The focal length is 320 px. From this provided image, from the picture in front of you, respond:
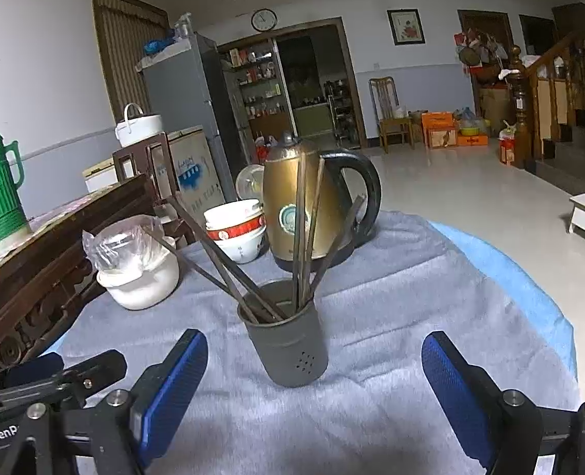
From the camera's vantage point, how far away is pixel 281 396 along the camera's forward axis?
0.313m

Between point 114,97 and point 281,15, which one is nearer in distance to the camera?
point 114,97

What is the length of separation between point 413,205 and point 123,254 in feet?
6.887

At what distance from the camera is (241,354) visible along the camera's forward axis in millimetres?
393

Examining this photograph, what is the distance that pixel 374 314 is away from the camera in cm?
40.6

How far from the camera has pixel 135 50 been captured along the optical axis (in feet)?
8.221

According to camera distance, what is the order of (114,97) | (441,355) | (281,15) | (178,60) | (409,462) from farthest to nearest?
(281,15) → (178,60) → (114,97) → (409,462) → (441,355)

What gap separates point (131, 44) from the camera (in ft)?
7.990

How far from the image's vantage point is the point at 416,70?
3928 millimetres

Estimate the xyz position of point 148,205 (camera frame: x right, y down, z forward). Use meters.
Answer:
(-0.492, -0.111, 0.995)

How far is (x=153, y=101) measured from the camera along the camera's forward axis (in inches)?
105.11

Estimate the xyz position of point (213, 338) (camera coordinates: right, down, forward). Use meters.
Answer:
(-0.117, 0.146, 0.437)

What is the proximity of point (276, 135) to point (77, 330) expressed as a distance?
4266mm

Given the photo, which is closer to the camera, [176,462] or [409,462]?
[409,462]

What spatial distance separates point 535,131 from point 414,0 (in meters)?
2.841

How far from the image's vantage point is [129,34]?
238.7cm

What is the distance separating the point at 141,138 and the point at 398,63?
12.534 feet

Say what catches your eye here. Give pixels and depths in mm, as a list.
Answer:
- dark grey utensil holder (286, 334): 291 mm
